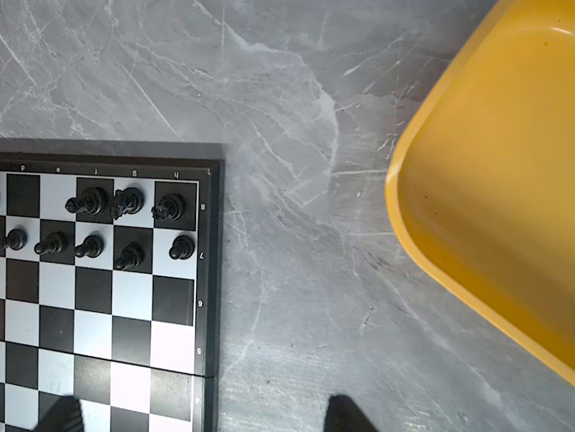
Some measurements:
Input: How much is the distance from the surface at (423, 162) to the surface at (95, 321)? I need it in centimeters.
Output: 25.1 cm
Input: I'd like the distance from the camera to the surface at (423, 162). I need it in centimeters.
Output: 28.2 cm
Input: Tell me if the surface at (95, 321) is nearer to the camera than 70 cm. Write 1 for yes and 0 for no.
Output: 1
Input: How far from the camera would you say the surface at (338, 213) is? I need it in centimeters.
Output: 29.3 cm
Input: How far from the camera would you say the surface at (463, 216) is? I need it in centimeters.
Output: 28.5 cm
Input: Give the depth of the surface at (175, 362) relative to the camera. I need it in centimeters.
Output: 29.7 cm
